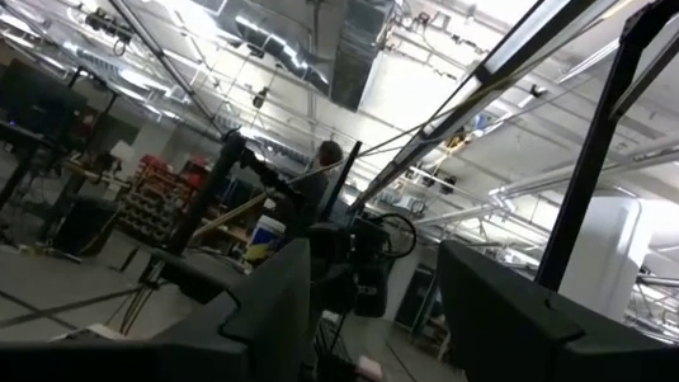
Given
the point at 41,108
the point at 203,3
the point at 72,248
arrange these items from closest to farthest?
the point at 203,3, the point at 72,248, the point at 41,108

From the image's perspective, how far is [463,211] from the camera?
13.826 ft

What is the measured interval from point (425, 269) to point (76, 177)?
3.520 metres

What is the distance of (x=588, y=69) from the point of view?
87.34 inches

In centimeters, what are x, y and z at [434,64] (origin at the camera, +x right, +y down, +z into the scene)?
(65.7, -87.7, 282.5)

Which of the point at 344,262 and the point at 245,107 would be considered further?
the point at 245,107

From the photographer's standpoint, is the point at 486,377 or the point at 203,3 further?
the point at 203,3

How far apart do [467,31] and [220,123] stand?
3.308 meters

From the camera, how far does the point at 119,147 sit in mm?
4225

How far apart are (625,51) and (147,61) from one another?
4.823 meters

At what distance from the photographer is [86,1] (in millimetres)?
4042

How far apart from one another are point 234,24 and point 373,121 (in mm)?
1697

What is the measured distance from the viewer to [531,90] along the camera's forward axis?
8.649ft

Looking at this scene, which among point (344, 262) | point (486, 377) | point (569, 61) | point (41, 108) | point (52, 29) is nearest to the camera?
point (486, 377)

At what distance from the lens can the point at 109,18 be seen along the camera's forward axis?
4.197 metres

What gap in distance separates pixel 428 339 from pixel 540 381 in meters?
4.582

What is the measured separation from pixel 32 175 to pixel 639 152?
4.748 meters

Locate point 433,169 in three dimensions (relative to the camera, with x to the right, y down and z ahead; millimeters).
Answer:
(965, -224, 4236)

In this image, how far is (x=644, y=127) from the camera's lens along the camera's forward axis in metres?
2.476

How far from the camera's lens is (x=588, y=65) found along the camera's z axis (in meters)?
2.213

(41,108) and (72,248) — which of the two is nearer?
(72,248)

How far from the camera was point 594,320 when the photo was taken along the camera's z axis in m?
0.064

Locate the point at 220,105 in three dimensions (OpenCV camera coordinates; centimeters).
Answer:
(-142.2, -101.5, 487.9)
